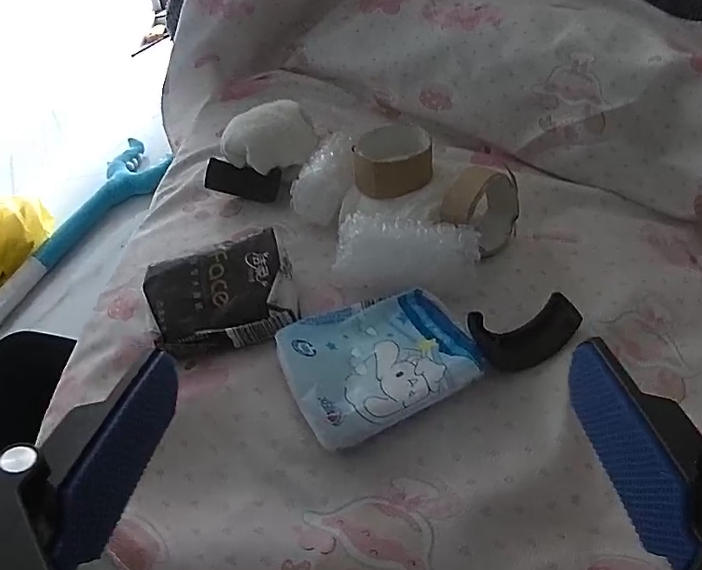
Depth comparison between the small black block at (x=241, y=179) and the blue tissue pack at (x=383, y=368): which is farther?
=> small black block
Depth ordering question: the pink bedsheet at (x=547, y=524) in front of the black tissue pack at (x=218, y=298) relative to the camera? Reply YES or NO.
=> YES.
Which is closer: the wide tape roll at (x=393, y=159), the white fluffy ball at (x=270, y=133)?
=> wide tape roll
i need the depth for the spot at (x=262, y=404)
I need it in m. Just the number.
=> 0.220
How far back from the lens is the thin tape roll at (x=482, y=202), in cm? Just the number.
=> 27.2
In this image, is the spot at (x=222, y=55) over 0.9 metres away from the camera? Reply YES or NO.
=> NO.
